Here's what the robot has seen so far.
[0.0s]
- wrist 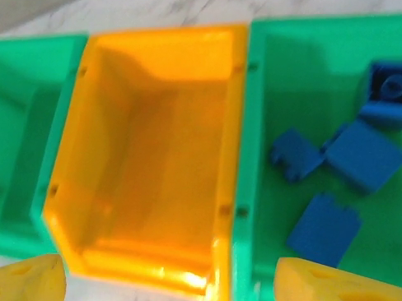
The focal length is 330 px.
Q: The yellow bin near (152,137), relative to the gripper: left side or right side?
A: Left
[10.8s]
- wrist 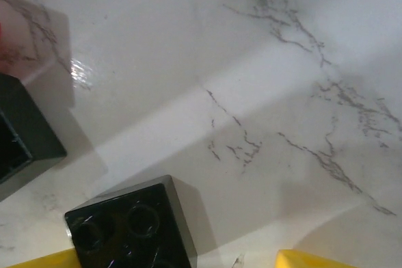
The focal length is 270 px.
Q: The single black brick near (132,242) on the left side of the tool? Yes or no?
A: Yes
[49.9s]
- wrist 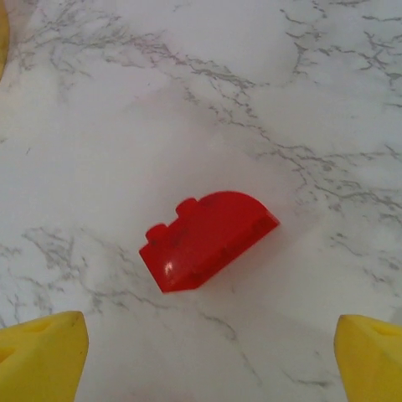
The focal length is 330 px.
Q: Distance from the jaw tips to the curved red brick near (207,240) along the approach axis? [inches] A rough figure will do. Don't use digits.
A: One inch
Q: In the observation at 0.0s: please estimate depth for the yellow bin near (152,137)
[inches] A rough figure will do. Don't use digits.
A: Eleven inches
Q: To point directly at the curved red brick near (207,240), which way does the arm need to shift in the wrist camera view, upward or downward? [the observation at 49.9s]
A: Up
